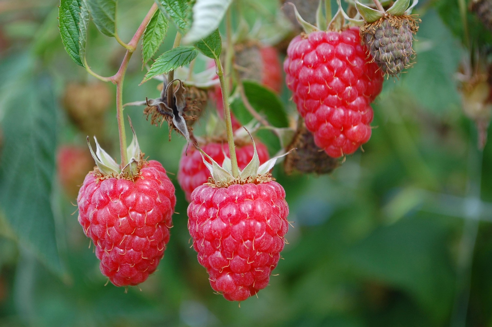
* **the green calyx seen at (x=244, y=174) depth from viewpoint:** 13.9 centimeters.
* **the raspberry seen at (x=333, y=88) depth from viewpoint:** 14.1 centimeters.
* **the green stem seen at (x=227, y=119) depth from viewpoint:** 13.3 centimeters.
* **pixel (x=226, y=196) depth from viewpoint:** 13.4 centimeters.
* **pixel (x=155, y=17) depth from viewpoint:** 13.5 centimeters.
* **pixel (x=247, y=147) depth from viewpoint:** 16.2 centimeters.
